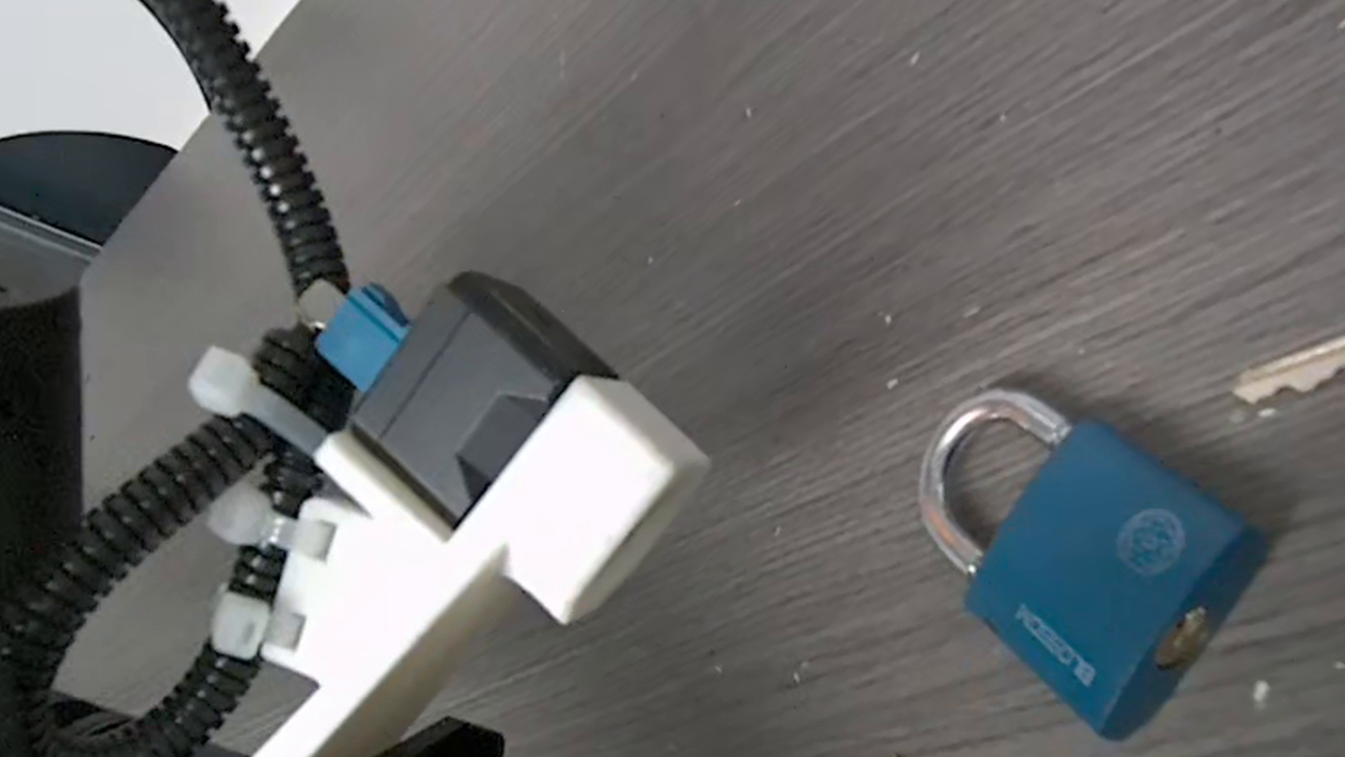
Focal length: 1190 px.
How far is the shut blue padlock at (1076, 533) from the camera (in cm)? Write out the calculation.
True size ≈ 3.7 cm
Opposite edges: (1001, 642), (1138, 447)
Size in pixels = √((1138 − 1001)² + (642 − 447)²) = 238 px
Distance from the camera = focal length × true size ÷ size in pixels = 1190 × 3.7 ÷ 238 = 18.5 cm
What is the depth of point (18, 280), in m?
0.193
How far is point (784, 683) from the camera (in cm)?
25.2
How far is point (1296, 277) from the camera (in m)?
0.190
